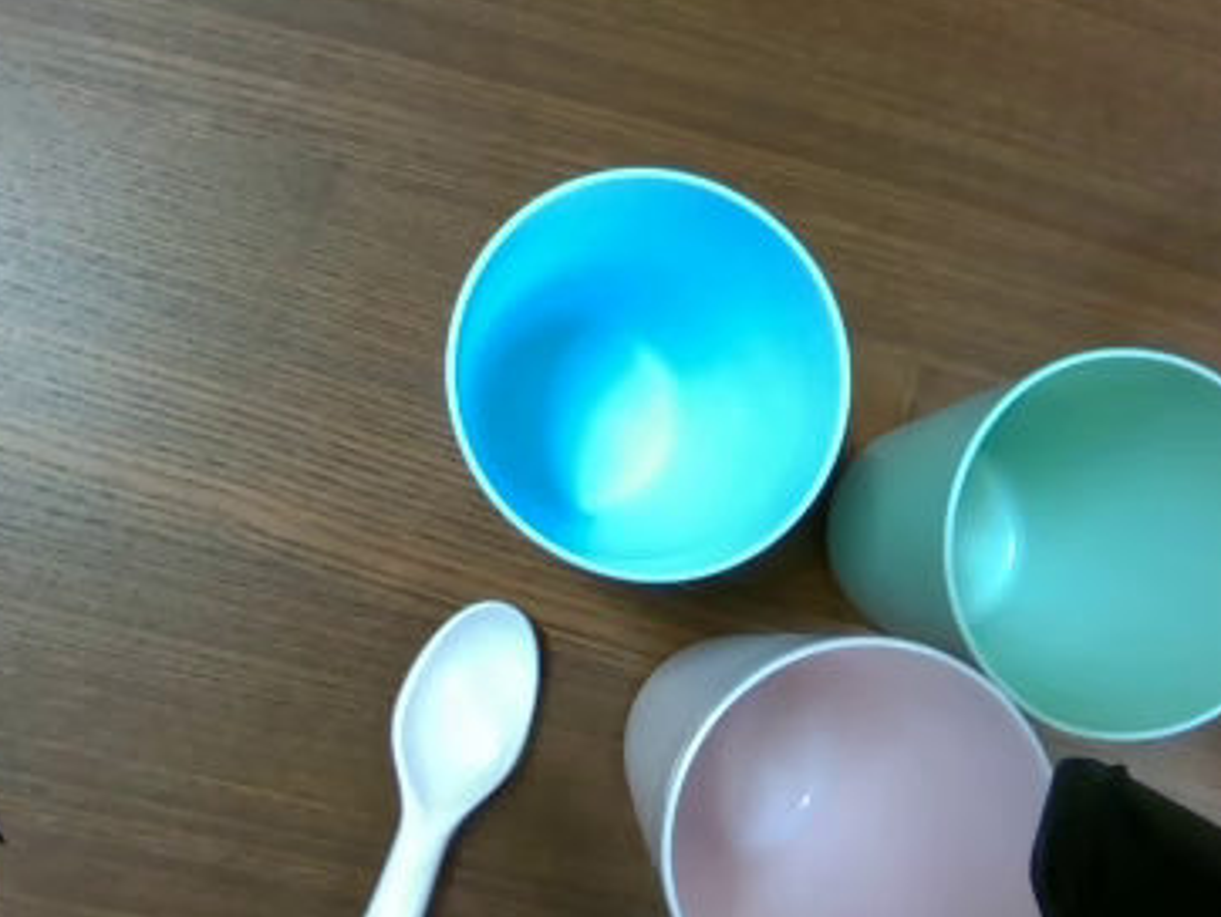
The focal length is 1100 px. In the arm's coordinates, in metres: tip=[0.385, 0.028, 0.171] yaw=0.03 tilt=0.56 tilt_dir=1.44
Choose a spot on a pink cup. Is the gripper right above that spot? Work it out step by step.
Pink cup: pixel (834, 756)
Spot straight below the gripper: (439, 629)
Error right in the image ≈ 0.091 m
Error up in the image ≈ -0.028 m
Image right, in the arm's axes = (cos(yaw), sin(yaw)) = (cos(0.03), sin(0.03)) = (1.000, 0.030)
Image up, in the arm's axes = (-sin(yaw), cos(yaw)) = (-0.030, 1.000)
Move = error right × image right + error up × image up = 0.091 × (1.000, 0.030) + (-0.028) × (-0.030, 1.000) = (0.092, -0.025) m
New position = tip + move = (0.385, 0.028) + (0.092, -0.025) = (0.477, 0.003) m
Length of the move = √(0.092² + (-0.025)²) = 0.095 m
Lined up (within 0.02 m)? 0.095 ≥ 0.02, so no
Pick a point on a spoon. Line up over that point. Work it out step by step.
Spoon: pixel (467, 702)
Spot straight below the gripper: (439, 629)
Error right in the image ≈ 0.006 m
Error up in the image ≈ -0.018 m
Image right, in the arm's axes = (cos(yaw), sin(yaw)) = (cos(0.03), sin(0.03)) = (1.000, 0.030)
Image up, in the arm's axes = (-sin(yaw), cos(yaw)) = (-0.030, 1.000)
Move = error right × image right + error up × image up = 0.006 × (1.000, 0.030) + (-0.018) × (-0.030, 1.000) = (0.007, -0.018) m
New position = tip + move = (0.385, 0.028) + (0.007, -0.018) = (0.392, 0.010) m
Length of the move = √(0.007² + (-0.018)²) = 0.019 m
Lined up to begin with (within 0.02 m)? 0.019 < 0.02, so yes
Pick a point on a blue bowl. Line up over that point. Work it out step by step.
Blue bowl: pixel (645, 332)
Spot straight below the gripper: (439, 629)
Error right in the image ≈ 0.050 m
Error up in the image ≈ 0.075 m
Image right, in the arm's axes = (cos(yaw), sin(yaw)) = (cos(0.03), sin(0.03)) = (1.000, 0.030)
Image up, in the arm's axes = (-sin(yaw), cos(yaw)) = (-0.030, 1.000)
Move = error right × image right + error up × image up = 0.050 × (1.000, 0.030) + 0.075 × (-0.030, 1.000) = (0.048, 0.076) m
New position = tip + move = (0.385, 0.028) + (0.048, 0.076) = (0.433, 0.104) m
Length of the move = √(0.048² + 0.076²) = 0.090 m
Lined up to begin with (within 0.02 m)? 0.090 ≥ 0.02, so no
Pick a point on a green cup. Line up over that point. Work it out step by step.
Green cup: pixel (1074, 520)
Spot straight below the gripper: (439, 629)
Error right in the image ≈ 0.158 m
Error up in the image ≈ 0.028 m
Image right, in the arm's axes = (cos(yaw), sin(yaw)) = (cos(0.03), sin(0.03)) = (1.000, 0.030)
Image up, in the arm's axes = (-sin(yaw), cos(yaw)) = (-0.030, 1.000)
Move = error right × image right + error up × image up = 0.158 × (1.000, 0.030) + 0.028 × (-0.030, 1.000) = (0.157, 0.033) m
New position = tip + move = (0.385, 0.028) + (0.157, 0.033) = (0.542, 0.061) m
Length of the move = √(0.157² + 0.033²) = 0.160 m
Lined up to begin with (within 0.02 m)? 0.160 ≥ 0.02, so no
